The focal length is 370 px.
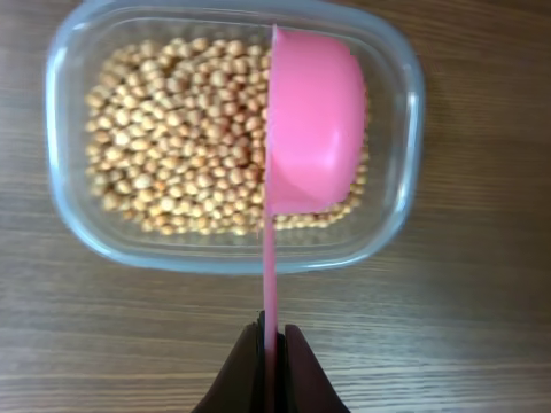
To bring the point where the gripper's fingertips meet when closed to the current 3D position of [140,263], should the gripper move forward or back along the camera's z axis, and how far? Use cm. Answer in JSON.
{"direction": "forward", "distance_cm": 6.6}

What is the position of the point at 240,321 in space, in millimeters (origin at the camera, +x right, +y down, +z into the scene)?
(-24, 78, 252)

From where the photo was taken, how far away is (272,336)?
0.273 ft

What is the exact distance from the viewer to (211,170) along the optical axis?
0.571 feet

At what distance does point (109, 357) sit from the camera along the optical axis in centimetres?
24.2

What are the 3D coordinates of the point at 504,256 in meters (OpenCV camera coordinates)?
(0.170, 0.037, 0.274)

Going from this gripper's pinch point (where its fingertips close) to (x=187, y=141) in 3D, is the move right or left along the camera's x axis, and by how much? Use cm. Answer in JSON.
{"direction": "left", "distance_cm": 3.9}

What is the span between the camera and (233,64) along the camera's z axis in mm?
172

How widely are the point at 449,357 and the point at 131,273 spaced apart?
0.24m

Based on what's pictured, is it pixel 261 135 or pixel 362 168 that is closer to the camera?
pixel 261 135

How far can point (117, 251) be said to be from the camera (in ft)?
0.52

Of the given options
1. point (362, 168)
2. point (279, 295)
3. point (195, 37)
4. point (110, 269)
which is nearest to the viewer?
point (195, 37)

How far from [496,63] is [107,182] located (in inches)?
9.89

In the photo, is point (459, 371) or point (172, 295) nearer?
point (172, 295)

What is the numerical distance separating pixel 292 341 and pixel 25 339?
22.8 centimetres

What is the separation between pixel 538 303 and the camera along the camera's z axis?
0.942ft

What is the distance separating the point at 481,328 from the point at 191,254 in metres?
0.24

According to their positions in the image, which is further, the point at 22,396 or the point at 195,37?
the point at 22,396

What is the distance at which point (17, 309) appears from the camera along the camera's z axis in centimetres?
22.8

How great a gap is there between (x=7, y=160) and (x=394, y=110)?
21.5 cm

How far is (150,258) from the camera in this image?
0.16 metres

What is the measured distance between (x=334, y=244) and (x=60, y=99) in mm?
135

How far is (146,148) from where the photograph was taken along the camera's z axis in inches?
6.53

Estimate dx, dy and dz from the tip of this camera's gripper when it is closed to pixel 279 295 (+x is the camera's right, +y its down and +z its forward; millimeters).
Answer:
(4, 26, 158)

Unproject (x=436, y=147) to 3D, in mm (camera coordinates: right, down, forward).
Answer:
(109, -40, 250)

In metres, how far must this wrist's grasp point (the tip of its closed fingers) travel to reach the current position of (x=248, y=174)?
0.10

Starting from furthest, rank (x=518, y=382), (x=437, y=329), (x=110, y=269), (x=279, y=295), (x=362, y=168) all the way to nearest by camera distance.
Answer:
1. (x=518, y=382)
2. (x=437, y=329)
3. (x=279, y=295)
4. (x=110, y=269)
5. (x=362, y=168)
